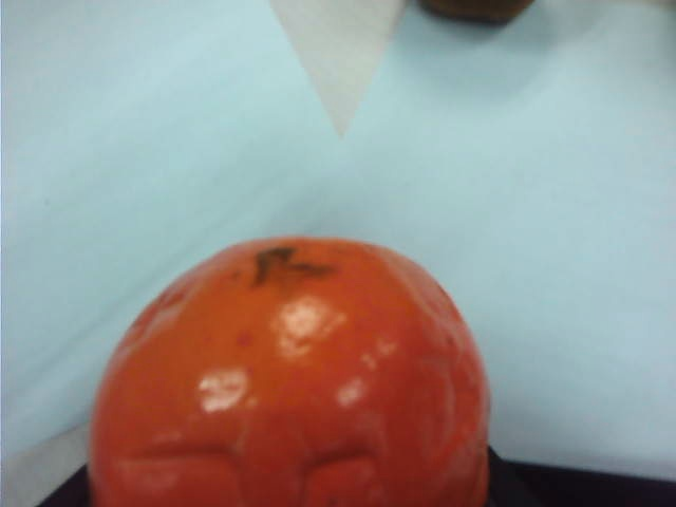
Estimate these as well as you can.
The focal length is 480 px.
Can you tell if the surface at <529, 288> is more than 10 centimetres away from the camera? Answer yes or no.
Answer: Yes
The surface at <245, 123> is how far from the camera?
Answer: 21.8 centimetres
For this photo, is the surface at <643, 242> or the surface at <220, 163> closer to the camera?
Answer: The surface at <643, 242>
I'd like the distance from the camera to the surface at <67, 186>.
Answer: 21.7 centimetres
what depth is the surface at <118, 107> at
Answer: 23.3 centimetres
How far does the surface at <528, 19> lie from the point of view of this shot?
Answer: 21.9 centimetres
